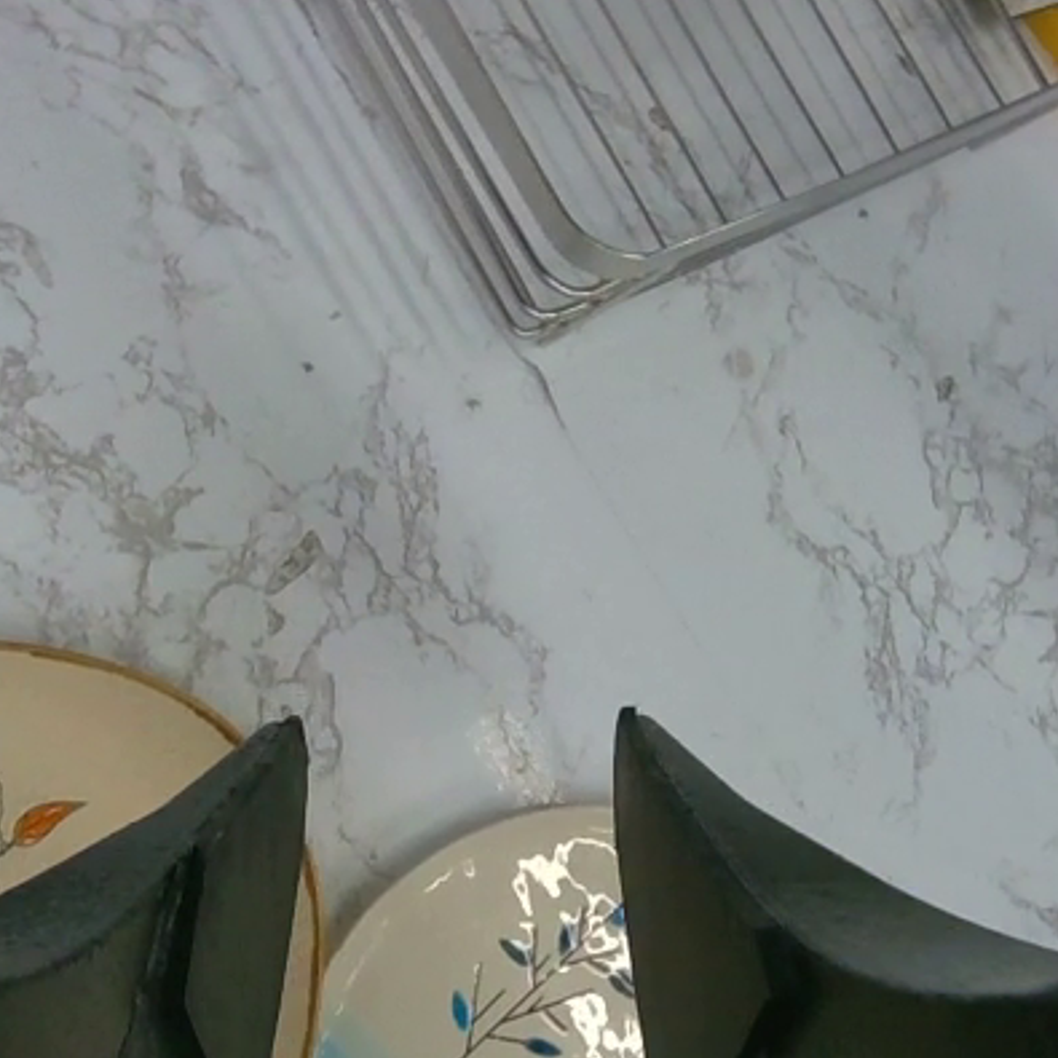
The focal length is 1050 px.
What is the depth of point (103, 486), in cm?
35.1
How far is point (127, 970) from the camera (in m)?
0.072
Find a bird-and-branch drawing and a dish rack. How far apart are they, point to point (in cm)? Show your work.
Bird-and-branch drawing: pixel (579, 949), depth: about 35.8 cm
Dish rack: pixel (617, 124), depth: about 42.2 cm
Offset across the image: about 31.3 cm
Depth offset = 42.2 - 35.8 = 6.4 cm
Distance = sqrt(offset across the image^2 + depth offset^2) = sqrt(31.3^2 + 6.4^2) = 31.9 cm
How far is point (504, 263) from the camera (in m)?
0.399
